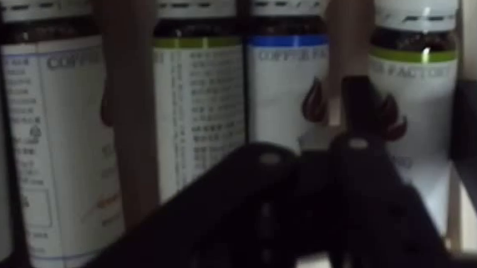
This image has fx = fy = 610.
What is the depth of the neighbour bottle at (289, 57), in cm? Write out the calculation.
Physical span ≈ 2.3 cm
Edge pixels: (246, 57), (328, 57)
Span in pixels = 328 - 246 = 82 px
Distance = focal length × physical span / span in pixels = 610 × 2.3 / 82 = 17.1 cm
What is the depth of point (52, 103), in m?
0.15
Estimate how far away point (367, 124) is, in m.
0.14
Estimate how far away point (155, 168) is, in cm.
17.5
